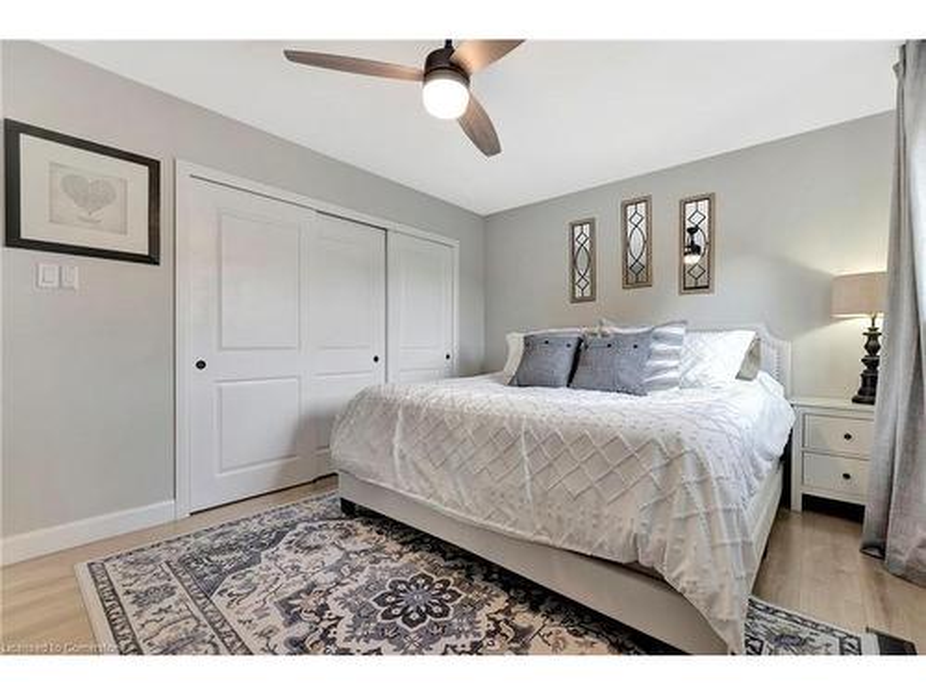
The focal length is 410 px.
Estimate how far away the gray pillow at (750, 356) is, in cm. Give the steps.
Edges: (759, 337), (743, 380)
Actual size: about 28.2 cm
Size in the image = sqrt((759 - 743)^2 + (380 - 337)^2) = 46 px
Depth = focal length * actual size / size in the image = 410 * 28.2 / 46 = 251.3 cm
